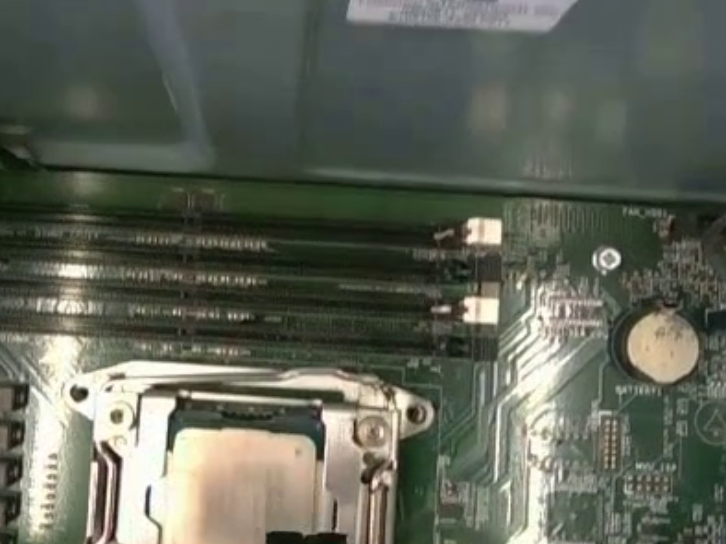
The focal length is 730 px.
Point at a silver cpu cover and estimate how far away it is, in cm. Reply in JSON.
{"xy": [214, 456], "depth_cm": 19.5}
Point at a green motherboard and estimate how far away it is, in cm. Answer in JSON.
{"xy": [573, 489], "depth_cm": 20.2}
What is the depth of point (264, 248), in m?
0.205
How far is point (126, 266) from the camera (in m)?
0.205
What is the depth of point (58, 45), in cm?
13.0
